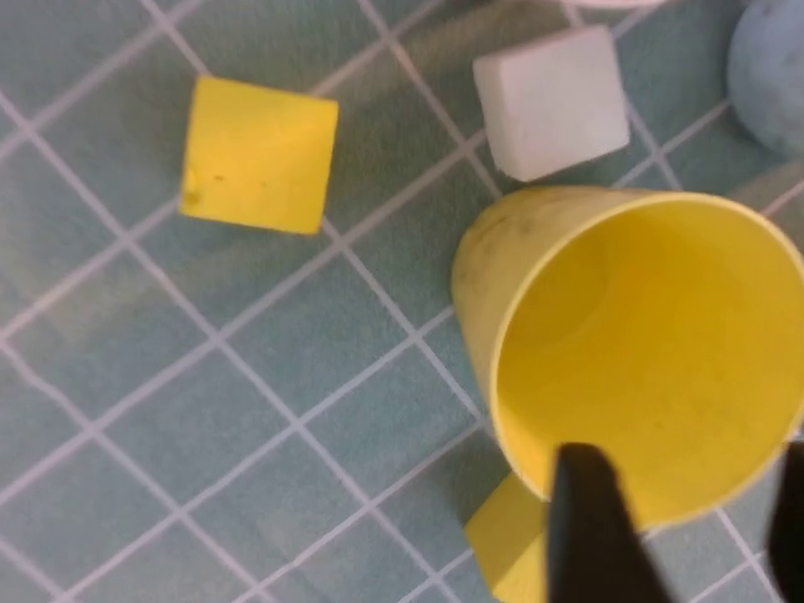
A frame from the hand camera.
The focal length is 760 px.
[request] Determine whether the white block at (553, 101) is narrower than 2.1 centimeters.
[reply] nope
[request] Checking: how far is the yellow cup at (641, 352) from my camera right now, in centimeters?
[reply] 22.2 centimeters
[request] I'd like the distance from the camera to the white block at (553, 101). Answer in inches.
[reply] 8.4 inches
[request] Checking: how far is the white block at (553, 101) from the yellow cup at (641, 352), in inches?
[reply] 3.0 inches
